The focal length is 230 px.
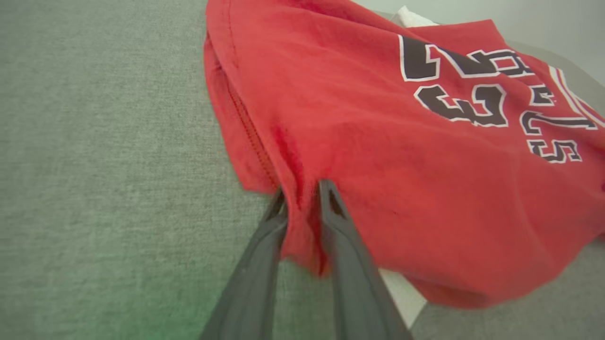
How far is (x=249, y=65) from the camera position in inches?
5.68

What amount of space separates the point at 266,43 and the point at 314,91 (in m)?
0.060

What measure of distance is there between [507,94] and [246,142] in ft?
0.702

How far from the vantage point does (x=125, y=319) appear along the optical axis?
0.077 metres

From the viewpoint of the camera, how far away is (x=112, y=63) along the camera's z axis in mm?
127

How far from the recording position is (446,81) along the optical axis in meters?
0.177

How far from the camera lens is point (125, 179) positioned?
0.318 ft

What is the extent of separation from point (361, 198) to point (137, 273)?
97 mm

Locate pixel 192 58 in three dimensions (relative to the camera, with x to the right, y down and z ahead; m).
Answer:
(-0.073, -0.080, 0.144)

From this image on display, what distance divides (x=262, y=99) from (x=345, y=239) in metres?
0.095

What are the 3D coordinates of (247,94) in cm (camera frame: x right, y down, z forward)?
(-3.3, -5.1, 13.1)

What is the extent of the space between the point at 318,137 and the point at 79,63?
145mm

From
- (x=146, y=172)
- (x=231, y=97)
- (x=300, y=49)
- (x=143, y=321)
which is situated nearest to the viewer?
(x=143, y=321)

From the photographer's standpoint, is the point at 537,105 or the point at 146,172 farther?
the point at 537,105

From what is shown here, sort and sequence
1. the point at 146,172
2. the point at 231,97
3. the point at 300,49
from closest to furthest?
the point at 146,172 < the point at 231,97 < the point at 300,49

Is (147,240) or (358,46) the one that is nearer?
(147,240)

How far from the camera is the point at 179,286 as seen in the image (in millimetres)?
85

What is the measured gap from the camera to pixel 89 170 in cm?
9.5

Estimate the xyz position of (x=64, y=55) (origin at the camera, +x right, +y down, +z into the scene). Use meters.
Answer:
(-0.143, -0.075, 0.124)

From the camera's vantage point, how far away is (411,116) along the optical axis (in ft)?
0.427

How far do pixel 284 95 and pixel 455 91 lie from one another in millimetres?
142

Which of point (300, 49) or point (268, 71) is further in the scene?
point (300, 49)

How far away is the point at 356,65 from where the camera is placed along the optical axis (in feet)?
0.538
